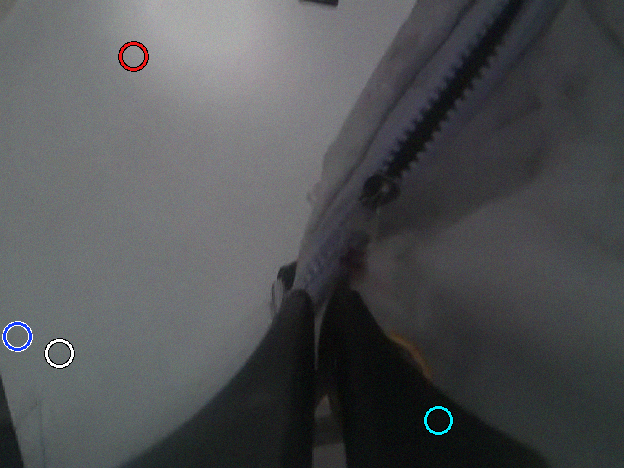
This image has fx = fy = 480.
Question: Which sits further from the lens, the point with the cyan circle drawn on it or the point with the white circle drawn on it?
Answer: The point with the white circle drawn on it is farther.

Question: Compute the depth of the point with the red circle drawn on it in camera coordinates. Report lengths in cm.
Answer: 53.8 centimetres.

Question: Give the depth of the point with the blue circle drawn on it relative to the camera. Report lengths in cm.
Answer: About 47.7 centimetres.

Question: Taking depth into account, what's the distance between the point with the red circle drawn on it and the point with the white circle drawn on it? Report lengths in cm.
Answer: Estimated: 31.9 centimetres.

